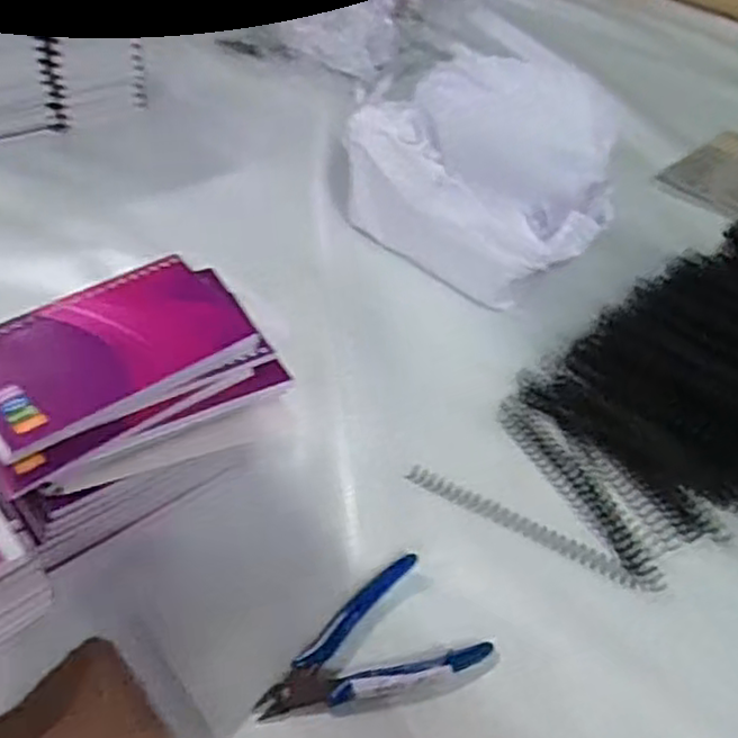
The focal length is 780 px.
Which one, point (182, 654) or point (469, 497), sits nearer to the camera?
point (182, 654)

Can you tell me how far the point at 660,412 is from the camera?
532mm

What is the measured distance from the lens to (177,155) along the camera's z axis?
2.697 ft

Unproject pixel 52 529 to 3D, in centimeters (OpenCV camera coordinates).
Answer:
(-16.4, 8.3, 40.6)

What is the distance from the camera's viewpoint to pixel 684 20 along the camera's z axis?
121.6cm

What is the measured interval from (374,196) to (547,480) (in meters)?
0.296

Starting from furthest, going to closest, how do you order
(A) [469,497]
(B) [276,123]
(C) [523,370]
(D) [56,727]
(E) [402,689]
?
(B) [276,123], (C) [523,370], (A) [469,497], (E) [402,689], (D) [56,727]

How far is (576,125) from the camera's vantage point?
2.255 ft

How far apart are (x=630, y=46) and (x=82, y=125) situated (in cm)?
90.7

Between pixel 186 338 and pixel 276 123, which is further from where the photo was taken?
pixel 276 123

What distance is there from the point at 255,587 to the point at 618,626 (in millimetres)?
209

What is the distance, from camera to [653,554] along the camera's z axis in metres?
0.474

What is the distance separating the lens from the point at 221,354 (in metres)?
0.398

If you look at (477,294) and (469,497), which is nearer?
(469,497)

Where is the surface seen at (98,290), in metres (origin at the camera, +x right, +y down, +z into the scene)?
(-0.143, -0.041, 0.414)

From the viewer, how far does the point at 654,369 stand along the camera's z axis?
0.546 metres

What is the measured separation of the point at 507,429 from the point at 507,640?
0.518 ft

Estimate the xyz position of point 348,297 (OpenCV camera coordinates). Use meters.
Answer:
(-0.017, -0.059, 0.648)

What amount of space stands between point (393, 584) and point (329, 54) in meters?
0.693

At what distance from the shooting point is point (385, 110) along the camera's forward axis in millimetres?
623

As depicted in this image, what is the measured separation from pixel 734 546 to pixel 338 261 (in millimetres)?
383

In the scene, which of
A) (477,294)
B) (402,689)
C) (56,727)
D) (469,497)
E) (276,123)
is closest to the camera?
(56,727)

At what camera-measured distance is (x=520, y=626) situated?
43.7cm
